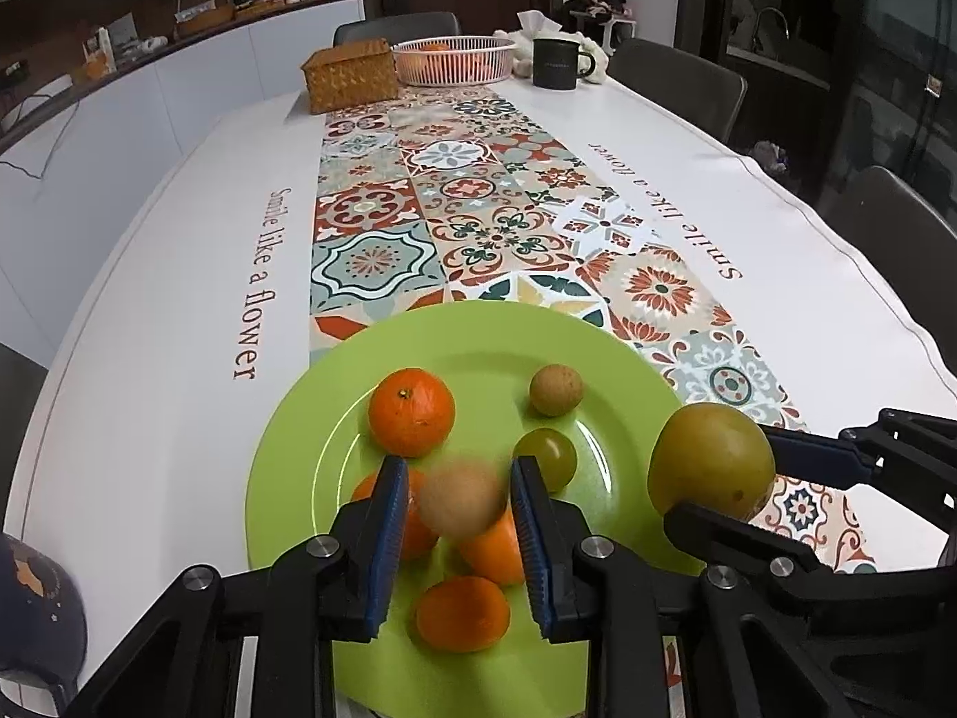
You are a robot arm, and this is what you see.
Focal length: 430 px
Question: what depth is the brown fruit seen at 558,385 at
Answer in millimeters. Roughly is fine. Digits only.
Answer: 204

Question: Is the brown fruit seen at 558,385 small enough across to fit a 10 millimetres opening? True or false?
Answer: false

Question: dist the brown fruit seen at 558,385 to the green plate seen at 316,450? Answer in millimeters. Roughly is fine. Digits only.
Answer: 123

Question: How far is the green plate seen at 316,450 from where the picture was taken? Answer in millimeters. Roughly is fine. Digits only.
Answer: 199

